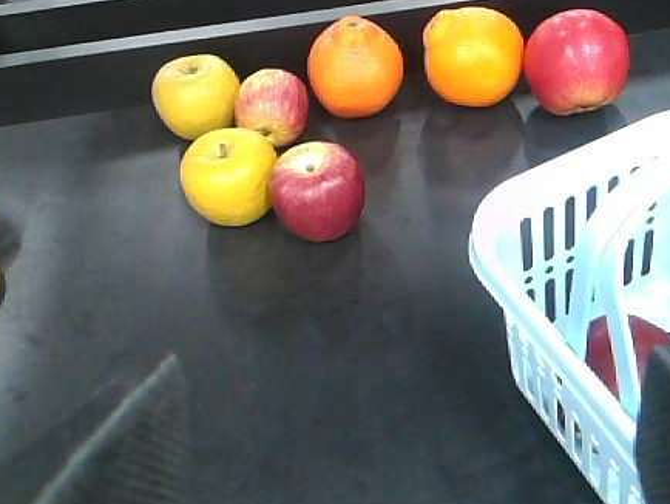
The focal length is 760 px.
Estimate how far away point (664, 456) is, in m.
0.109
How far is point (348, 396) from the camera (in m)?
0.518
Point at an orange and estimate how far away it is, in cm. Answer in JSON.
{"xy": [474, 45], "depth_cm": 68.0}
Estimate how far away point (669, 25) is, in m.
0.796
